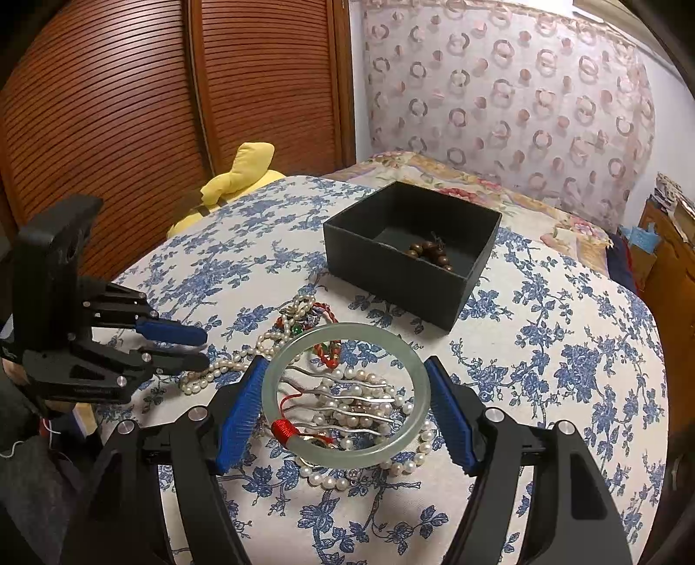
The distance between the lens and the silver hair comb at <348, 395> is 0.159 m.
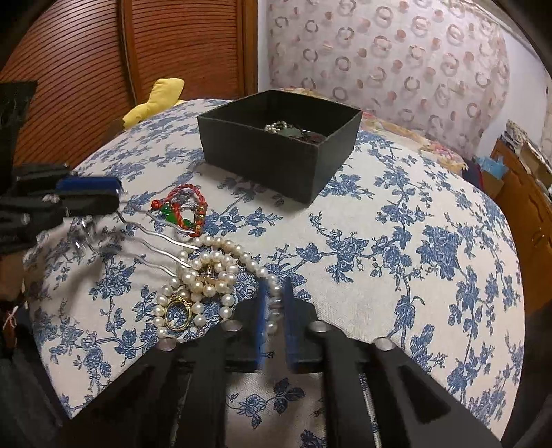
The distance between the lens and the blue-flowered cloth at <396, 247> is 0.150 m.
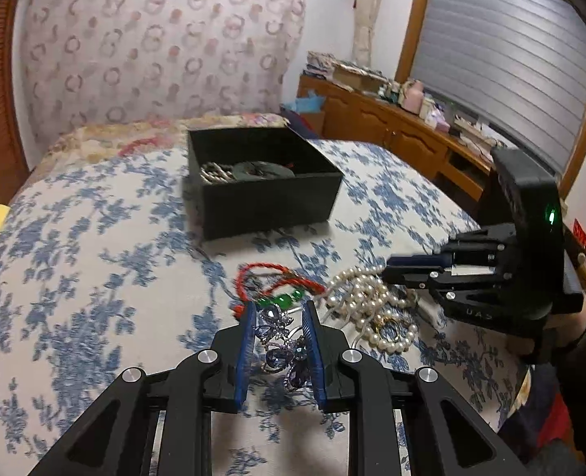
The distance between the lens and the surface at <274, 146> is 0.305 m.
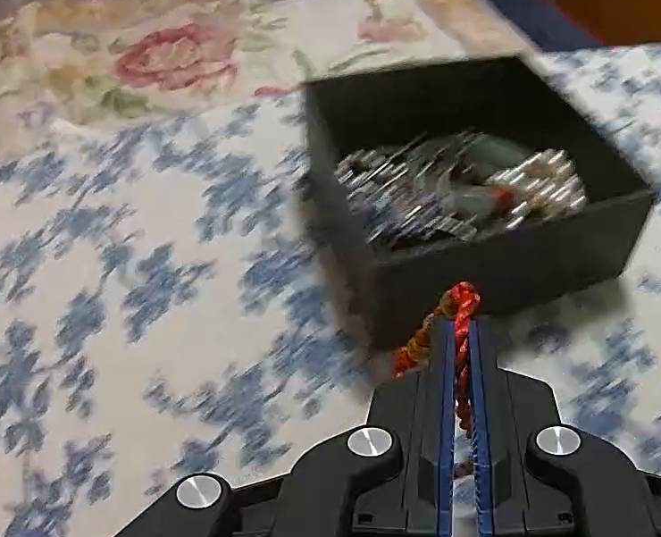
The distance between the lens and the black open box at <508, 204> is 0.247 m.
